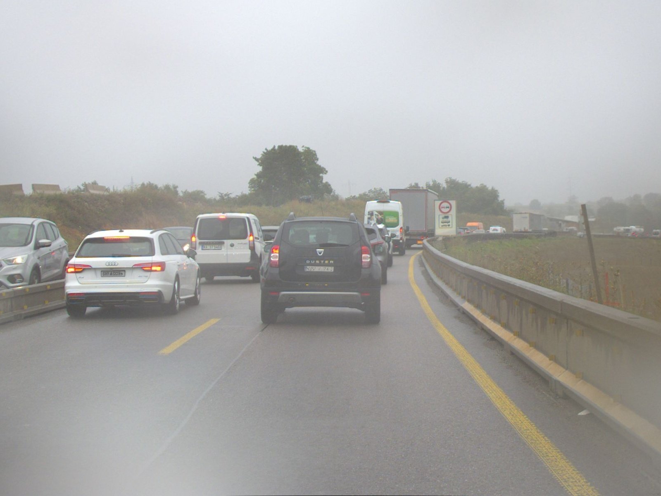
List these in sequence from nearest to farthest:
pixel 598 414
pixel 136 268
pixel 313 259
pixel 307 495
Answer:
pixel 307 495, pixel 598 414, pixel 313 259, pixel 136 268

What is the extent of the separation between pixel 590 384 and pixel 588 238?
3.40 meters

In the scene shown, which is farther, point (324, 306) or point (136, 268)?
point (136, 268)

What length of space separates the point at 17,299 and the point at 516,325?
28.3ft

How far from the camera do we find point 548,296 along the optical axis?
46.7 feet

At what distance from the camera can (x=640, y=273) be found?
46.2 feet

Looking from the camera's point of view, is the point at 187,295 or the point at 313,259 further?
the point at 187,295

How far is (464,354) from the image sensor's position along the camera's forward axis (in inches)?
562

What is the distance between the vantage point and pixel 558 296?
46.6 feet

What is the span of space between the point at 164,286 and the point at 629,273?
32.1 feet

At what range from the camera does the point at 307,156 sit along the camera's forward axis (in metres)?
20.4

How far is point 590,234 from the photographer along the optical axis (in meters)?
14.2

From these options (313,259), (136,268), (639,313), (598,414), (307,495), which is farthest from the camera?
(136,268)

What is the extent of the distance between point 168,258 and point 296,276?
2732 mm

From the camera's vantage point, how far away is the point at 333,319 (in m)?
20.4

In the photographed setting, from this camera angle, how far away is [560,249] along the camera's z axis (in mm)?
14234

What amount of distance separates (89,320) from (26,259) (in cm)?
542

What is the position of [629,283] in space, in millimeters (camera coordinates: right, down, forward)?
(2984, 353, 14096)

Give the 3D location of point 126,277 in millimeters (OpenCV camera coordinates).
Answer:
(-3172, 464, 22045)

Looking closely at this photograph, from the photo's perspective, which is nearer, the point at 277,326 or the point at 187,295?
the point at 277,326

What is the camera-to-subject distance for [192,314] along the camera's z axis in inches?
891

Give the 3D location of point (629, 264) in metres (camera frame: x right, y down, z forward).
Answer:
(2.99, 0.16, 14.15)

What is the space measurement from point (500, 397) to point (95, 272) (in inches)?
377
